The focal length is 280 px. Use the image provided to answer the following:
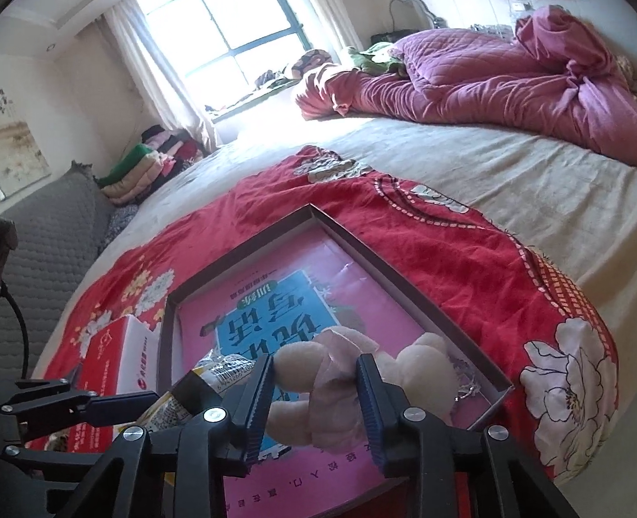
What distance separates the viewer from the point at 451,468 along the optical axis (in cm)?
4.8

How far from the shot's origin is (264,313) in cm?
27.1

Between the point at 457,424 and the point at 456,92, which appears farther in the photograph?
the point at 456,92

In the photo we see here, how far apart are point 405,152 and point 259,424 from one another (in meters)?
0.493

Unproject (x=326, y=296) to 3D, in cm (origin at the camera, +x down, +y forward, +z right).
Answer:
(3.4, 25.4, 0.7)

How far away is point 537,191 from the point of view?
24.8 centimetres

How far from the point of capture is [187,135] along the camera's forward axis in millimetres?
2247

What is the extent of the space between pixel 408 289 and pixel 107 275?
2.579ft

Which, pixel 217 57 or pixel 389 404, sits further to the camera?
pixel 217 57

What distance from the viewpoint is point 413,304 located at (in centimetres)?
19.3

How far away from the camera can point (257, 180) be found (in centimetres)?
63.6

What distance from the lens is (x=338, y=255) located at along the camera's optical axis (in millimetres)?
292

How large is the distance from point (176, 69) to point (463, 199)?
2.801m

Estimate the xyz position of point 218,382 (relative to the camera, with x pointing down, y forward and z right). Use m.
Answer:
(0.067, 0.137, -0.055)

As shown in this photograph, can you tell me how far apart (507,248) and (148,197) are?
2.040 meters

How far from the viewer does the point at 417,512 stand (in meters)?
0.037

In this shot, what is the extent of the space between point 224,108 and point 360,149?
273.0 cm

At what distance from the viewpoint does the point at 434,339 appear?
14.1 centimetres

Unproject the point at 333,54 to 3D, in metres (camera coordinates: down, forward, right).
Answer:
(-2.207, 2.425, 0.163)

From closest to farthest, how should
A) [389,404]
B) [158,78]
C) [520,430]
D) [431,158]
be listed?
[389,404]
[520,430]
[431,158]
[158,78]

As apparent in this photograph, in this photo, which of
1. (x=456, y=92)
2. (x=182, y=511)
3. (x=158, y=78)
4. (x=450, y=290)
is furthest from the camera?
(x=158, y=78)

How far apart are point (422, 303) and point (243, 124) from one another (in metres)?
2.905
